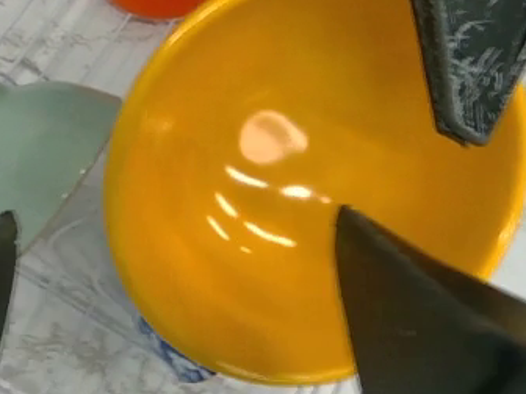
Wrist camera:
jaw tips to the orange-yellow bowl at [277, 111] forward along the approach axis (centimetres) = 3.8
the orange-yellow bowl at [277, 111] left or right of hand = right
